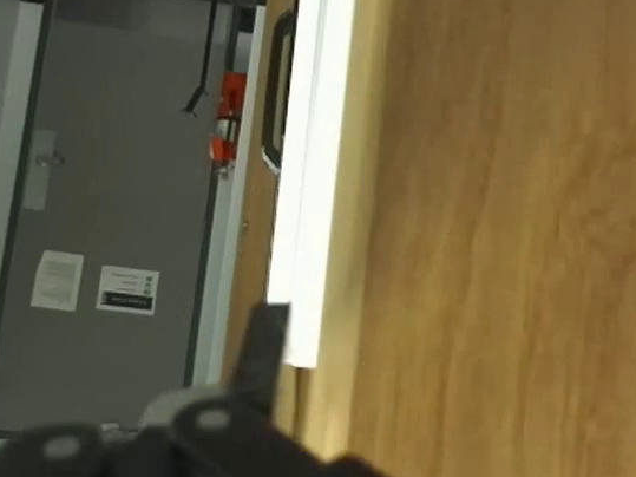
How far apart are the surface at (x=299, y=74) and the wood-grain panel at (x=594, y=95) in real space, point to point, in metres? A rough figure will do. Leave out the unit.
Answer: 1.53
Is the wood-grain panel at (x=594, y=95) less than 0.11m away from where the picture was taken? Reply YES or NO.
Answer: NO
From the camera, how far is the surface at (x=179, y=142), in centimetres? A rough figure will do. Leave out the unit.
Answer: 553
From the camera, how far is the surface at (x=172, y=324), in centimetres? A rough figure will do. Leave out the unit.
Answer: 543
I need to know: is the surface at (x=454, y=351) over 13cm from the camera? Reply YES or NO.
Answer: YES
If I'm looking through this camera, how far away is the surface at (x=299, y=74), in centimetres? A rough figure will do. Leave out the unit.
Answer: 173
